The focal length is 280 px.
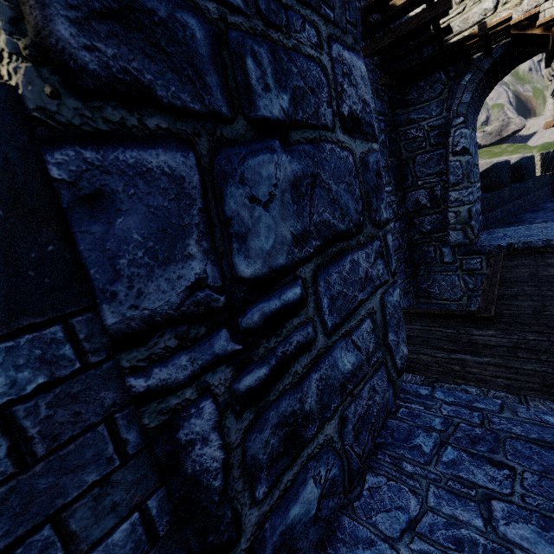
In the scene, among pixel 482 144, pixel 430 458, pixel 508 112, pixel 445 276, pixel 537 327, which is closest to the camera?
pixel 430 458

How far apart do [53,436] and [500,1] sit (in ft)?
29.8

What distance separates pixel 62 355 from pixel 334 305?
1.28 m

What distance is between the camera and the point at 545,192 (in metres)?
12.1

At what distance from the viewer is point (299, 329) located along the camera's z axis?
137 cm

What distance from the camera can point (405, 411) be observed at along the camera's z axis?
224 centimetres

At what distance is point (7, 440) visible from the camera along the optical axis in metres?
0.62

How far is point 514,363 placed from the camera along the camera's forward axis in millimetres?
2473

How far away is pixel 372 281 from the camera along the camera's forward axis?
2053mm

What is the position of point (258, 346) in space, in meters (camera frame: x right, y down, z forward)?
(-0.08, 0.29, 1.15)

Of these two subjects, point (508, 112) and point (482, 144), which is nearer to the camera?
point (482, 144)

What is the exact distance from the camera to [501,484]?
5.14 feet

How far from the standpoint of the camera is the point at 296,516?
1300 millimetres

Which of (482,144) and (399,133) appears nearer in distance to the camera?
(399,133)

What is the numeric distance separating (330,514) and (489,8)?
8.85 meters

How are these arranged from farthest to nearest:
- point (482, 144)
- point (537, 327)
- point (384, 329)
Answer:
point (482, 144) → point (537, 327) → point (384, 329)

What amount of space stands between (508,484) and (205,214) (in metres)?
2.16

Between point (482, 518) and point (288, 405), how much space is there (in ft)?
3.96

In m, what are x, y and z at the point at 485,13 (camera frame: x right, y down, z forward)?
(4.26, -5.39, 5.67)

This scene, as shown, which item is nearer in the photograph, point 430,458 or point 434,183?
point 430,458

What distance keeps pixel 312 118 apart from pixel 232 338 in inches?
49.4

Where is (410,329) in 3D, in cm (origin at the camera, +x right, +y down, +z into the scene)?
(168, 66, 347)

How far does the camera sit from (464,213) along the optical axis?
21.9 ft
